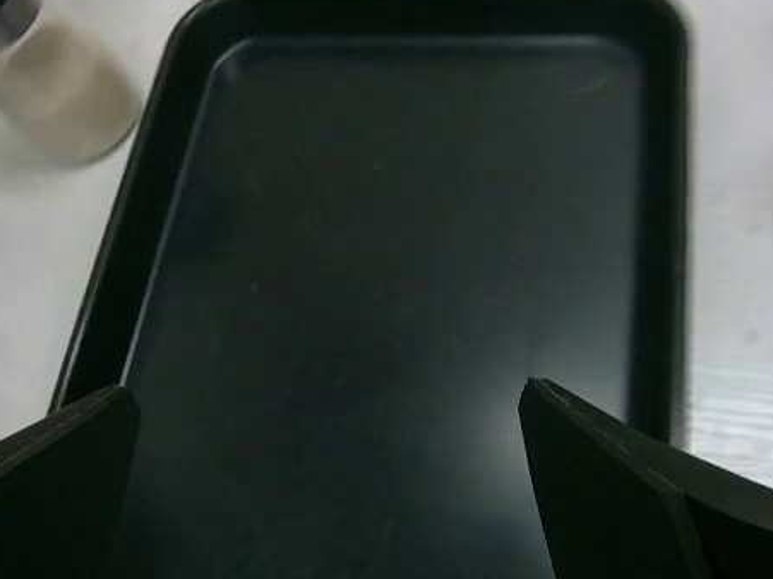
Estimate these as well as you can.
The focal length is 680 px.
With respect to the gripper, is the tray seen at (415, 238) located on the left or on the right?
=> Right.
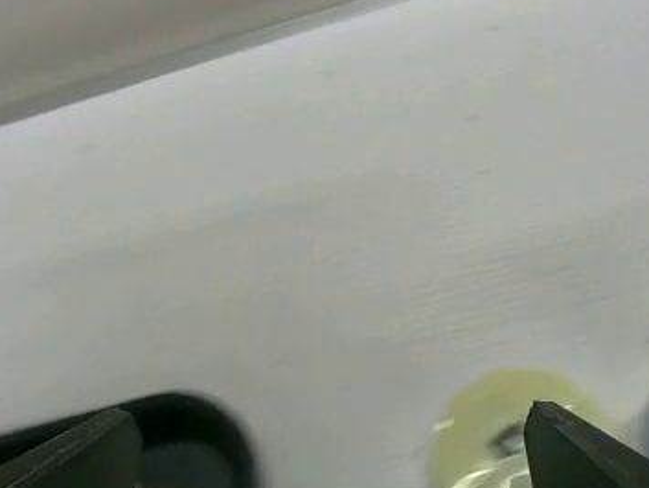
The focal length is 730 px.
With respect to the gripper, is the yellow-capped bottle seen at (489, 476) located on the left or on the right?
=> Right.
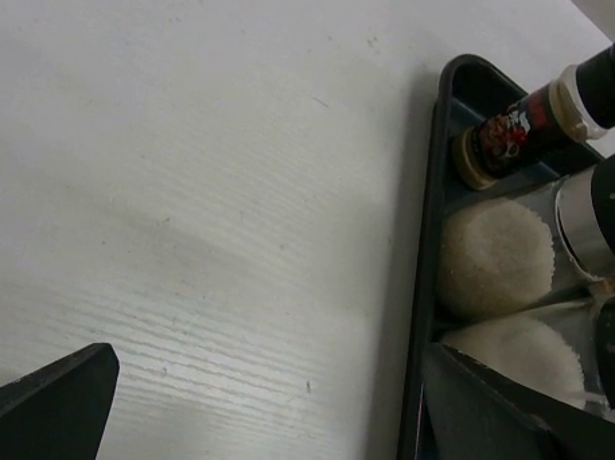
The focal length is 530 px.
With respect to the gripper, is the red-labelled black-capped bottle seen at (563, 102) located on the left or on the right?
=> Right.
